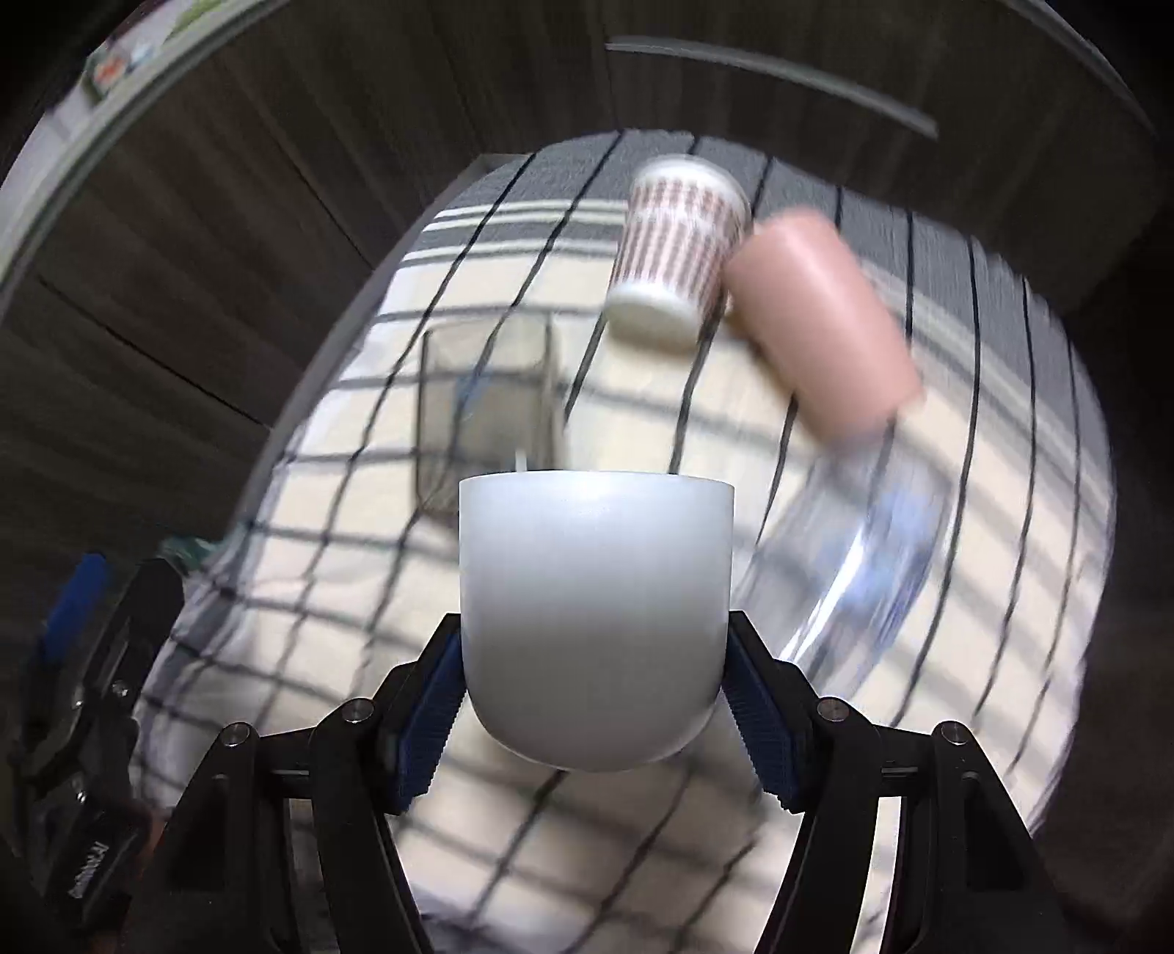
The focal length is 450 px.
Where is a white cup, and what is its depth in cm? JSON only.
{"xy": [593, 581], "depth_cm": 8.0}
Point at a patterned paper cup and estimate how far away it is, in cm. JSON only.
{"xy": [687, 220], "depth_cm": 19.0}
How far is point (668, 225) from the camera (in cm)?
19.2
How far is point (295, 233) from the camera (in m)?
0.57
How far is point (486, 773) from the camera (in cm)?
19.4
